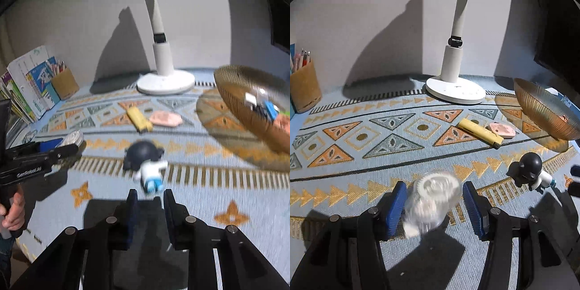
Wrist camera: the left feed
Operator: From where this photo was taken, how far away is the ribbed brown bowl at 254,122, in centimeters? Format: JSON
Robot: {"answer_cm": 12.5}
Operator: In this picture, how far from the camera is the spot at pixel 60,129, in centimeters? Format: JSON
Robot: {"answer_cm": 32.2}
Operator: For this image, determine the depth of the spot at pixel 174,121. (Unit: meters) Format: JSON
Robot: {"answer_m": 0.221}
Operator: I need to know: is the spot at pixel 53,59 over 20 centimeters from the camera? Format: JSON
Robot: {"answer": true}
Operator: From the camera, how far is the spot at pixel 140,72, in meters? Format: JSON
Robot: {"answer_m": 0.440}
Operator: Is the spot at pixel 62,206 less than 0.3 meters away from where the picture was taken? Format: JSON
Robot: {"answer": true}
